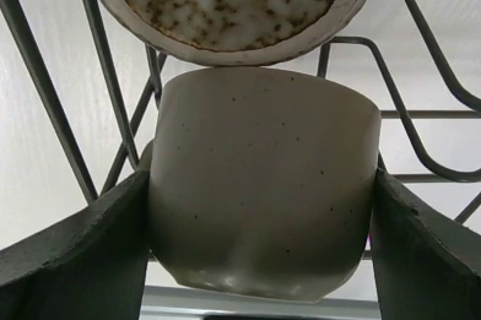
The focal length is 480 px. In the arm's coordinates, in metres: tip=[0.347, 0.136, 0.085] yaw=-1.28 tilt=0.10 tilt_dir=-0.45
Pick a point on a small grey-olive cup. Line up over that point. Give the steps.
Small grey-olive cup: pixel (264, 221)
Where the gripper would land: (254, 41)
Offset right in the image: about -0.002 m
Offset up in the image: about 0.026 m, after correcting for the viewing angle (in raw pixels, the point is below the landing spot)
Image right, in the arm's axes = (cos(yaw), sin(yaw)) = (cos(-1.28), sin(-1.28)) = (0.287, -0.958)
Image up, in the arm's axes = (-sin(yaw), cos(yaw)) = (0.958, 0.287)
Move = offset right * image right + offset up * image up = -0.002 * (0.287, -0.958) + 0.026 * (0.958, 0.287) = (0.024, 0.009) m
Target = tip + move = (0.347, 0.136) + (0.024, 0.009) = (0.371, 0.145) m
Length of the move = sqrt(0.024^2 + 0.009^2) = 0.026 m
Lined up already (within 0.02 m)? 0.026 >= 0.02, so no
